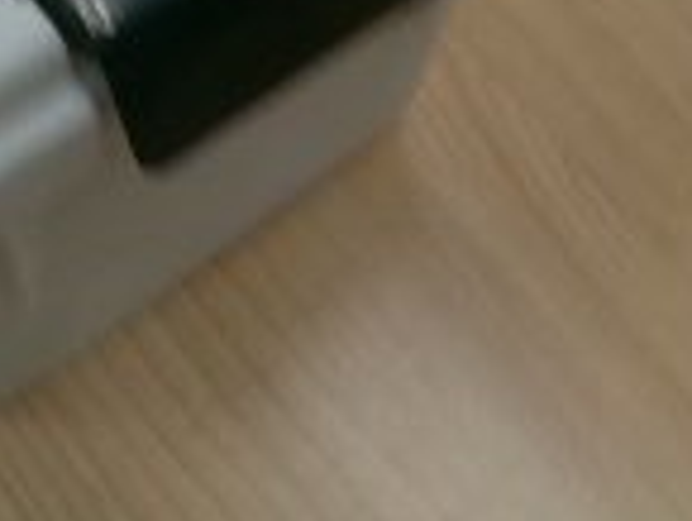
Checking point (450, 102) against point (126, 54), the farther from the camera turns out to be point (450, 102).
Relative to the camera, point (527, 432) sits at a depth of 27.5 cm.
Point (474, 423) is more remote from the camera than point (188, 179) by 5.2 cm.
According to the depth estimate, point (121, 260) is 23.5 cm from the camera.
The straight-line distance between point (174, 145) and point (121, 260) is 7.3 cm.
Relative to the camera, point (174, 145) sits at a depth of 16.8 cm.
